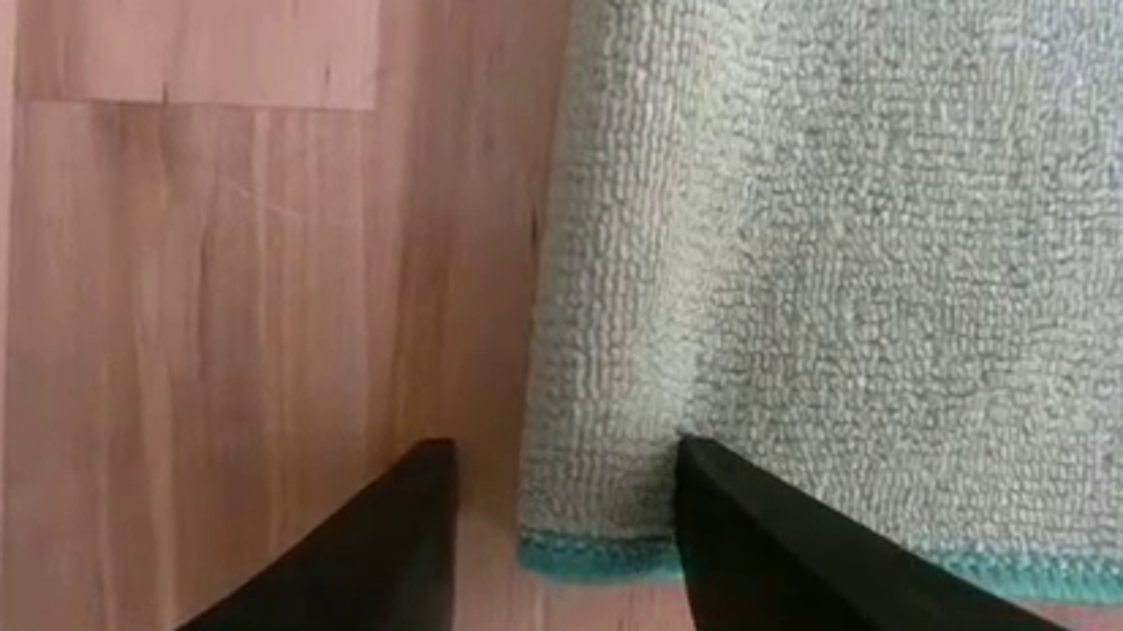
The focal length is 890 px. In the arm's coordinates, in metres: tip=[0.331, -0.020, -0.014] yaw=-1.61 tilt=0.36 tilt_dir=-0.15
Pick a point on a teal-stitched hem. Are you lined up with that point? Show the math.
Teal-stitched hem: pixel (575, 558)
Spot straight below the gripper: (579, 480)
Offset right in the picture: about -0.001 m
Offset up in the picture: about -0.009 m
Picture right, in the arm's axes = (cos(yaw), sin(yaw)) = (cos(-1.61), sin(-1.61)) = (-0.039, -0.999)
Picture up, in the arm's axes = (-sin(yaw), cos(yaw)) = (0.999, -0.039)
Move = offset right * picture right + offset up * picture up = -0.001 * (-0.039, -0.999) + (-0.009) * (0.999, -0.039) = (-0.009, 0.001) m
Target = tip + move = (0.331, -0.020) + (-0.009, 0.001) = (0.322, -0.019) m
Length of the move = sqrt((-0.009)^2 + 0.001^2) = 0.009 m
Lined up (within 0.02 m)? 0.009 < 0.02, so yes
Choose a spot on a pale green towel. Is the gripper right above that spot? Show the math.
Pale green towel: pixel (944, 262)
Spot straight below the gripper: (579, 480)
Offset right in the picture: about 0.049 m
Offset up in the picture: about 0.028 m
Picture right, in the arm's axes = (cos(yaw), sin(yaw)) = (cos(-1.61), sin(-1.61)) = (-0.039, -0.999)
Picture up, in the arm's axes = (-sin(yaw), cos(yaw)) = (0.999, -0.039)
Move = offset right * picture right + offset up * picture up = 0.049 * (-0.039, -0.999) + 0.028 * (0.999, -0.039) = (0.026, -0.050) m
Target = tip + move = (0.331, -0.020) + (0.026, -0.050) = (0.357, -0.070) m
Length of the move = sqrt(0.026^2 + (-0.050)^2) = 0.056 m
Lined up (within 0.02 m)? 0.056 >= 0.02, so no
